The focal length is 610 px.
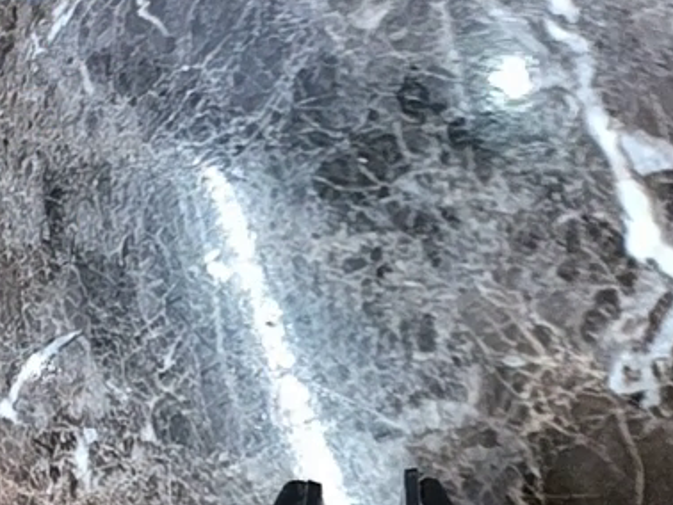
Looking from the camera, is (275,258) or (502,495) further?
(275,258)

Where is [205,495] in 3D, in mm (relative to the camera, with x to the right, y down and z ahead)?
(-32, 60, 141)

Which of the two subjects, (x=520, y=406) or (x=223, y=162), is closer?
(x=520, y=406)

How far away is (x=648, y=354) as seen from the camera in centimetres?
10.1

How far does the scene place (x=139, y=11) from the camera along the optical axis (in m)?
0.189

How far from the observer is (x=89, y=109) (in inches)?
7.48

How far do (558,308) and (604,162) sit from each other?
1.19 inches

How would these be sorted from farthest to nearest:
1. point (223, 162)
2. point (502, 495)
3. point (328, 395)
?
point (223, 162) > point (328, 395) > point (502, 495)

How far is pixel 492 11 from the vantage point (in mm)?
128

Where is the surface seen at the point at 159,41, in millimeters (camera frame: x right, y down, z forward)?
(-57, -66, 179)

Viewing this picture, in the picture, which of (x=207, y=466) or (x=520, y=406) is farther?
(x=207, y=466)

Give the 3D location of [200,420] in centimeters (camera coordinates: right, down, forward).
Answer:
(-3.4, 4.2, 14.6)

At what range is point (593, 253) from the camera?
4.31 inches

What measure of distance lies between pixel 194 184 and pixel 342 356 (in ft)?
0.208

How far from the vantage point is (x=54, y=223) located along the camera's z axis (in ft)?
0.615

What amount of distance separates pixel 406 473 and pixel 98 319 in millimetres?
103

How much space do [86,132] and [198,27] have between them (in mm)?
53

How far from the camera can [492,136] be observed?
0.404 feet

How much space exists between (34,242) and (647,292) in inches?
7.21

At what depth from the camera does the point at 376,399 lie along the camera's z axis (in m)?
0.125

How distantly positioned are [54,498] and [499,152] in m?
0.163

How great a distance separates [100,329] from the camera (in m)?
0.168

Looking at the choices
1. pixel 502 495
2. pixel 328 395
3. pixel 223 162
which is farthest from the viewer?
pixel 223 162
